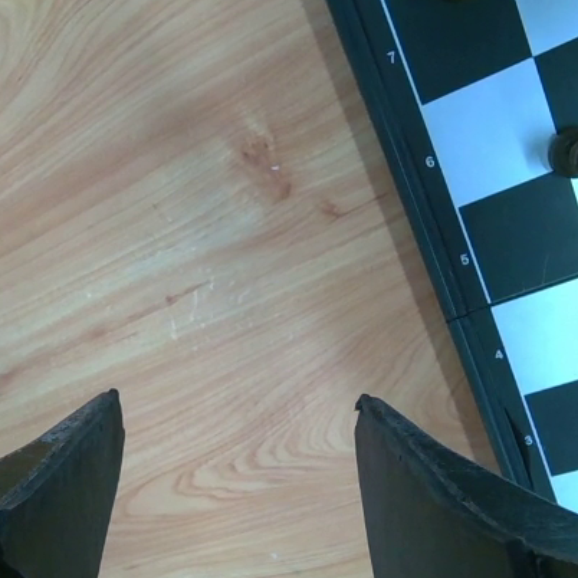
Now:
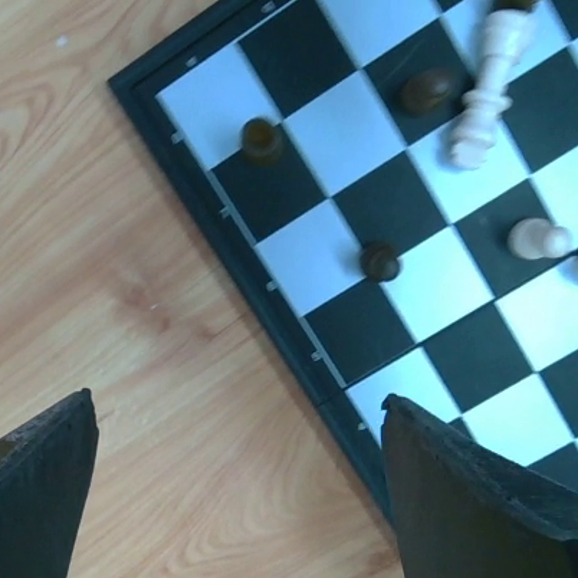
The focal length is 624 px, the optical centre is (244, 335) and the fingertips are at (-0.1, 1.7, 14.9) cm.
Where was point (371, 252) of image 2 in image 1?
[572, 138]
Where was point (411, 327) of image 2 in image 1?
out of view
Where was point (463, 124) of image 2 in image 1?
out of view
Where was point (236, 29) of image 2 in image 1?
out of view
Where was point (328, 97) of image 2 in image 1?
out of view
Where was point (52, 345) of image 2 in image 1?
[152, 194]
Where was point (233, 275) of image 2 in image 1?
[384, 142]
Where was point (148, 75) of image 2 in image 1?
out of view
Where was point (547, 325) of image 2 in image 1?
out of view
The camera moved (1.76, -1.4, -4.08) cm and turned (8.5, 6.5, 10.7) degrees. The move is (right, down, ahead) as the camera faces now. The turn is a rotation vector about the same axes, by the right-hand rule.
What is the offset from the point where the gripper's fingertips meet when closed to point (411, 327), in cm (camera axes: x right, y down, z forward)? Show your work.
In image 1: out of view, so can't triangulate
Depth ~ 25.9 cm
Right of the camera = (x - centre x) * depth / focal length = (411 - 244) * 25.9 / 624 = 6.9 cm
Down from the camera = (y - centre y) * depth / focal length = (327 - 335) * 25.9 / 624 = -0.3 cm
Offset = (right, down, depth) - fingertips = (6.9, -0.3, 25.9) - (-0.1, 1.7, 14.9) = (7.0, -2.0, 11.0) cm
Between the fingers? no
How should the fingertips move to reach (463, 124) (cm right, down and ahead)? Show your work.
In image 1: out of view, so can't triangulate
Depth ~ 23.0 cm
Right of the camera = (x - centre x) * depth / focal length = (463 - 244) * 23.0 / 624 = 8.1 cm
Down from the camera = (y - centre y) * depth / focal length = (124 - 335) * 23.0 / 624 = -7.8 cm
Offset = (right, down, depth) - fingertips = (8.1, -7.8, 23.0) - (-0.1, 1.7, 14.9) = (8.2, -9.5, 8.1) cm
Between the fingers? no
